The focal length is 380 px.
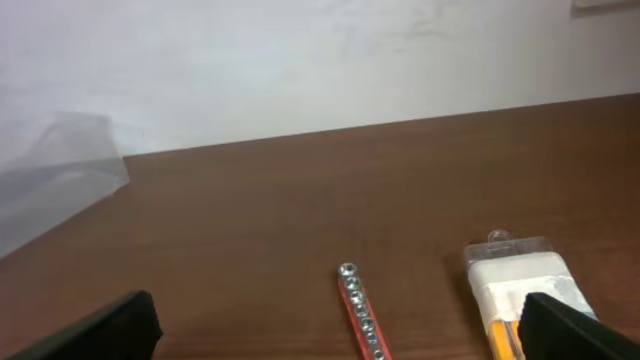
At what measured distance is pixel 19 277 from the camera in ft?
1.361

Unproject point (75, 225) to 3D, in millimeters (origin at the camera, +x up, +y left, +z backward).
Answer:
(-57, 308, -490)

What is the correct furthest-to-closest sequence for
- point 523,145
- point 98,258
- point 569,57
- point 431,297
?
point 569,57, point 523,145, point 98,258, point 431,297

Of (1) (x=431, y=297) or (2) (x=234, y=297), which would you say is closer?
(1) (x=431, y=297)

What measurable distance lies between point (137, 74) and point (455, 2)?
1.591 feet

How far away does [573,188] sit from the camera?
39.0 centimetres

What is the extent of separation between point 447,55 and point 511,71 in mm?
104

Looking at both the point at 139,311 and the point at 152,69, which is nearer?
the point at 139,311

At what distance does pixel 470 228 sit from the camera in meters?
0.365

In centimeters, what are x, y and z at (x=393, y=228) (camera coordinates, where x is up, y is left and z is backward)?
(-4.9, -7.5, -38.4)

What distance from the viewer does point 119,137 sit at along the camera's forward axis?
25.49 inches

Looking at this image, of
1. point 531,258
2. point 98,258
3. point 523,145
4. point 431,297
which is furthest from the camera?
point 523,145

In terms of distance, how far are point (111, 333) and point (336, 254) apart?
0.966 feet

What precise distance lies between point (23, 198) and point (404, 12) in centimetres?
62.2

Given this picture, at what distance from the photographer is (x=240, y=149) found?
612 mm

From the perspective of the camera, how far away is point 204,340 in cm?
30.4

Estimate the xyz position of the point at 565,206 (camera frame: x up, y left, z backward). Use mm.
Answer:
(-26, -246, -369)

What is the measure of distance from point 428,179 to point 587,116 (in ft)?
0.920

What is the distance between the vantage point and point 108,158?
0.667m

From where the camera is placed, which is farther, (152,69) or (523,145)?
(152,69)

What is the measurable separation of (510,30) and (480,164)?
0.222 m

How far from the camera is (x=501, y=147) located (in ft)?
1.594

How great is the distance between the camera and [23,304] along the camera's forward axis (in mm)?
377
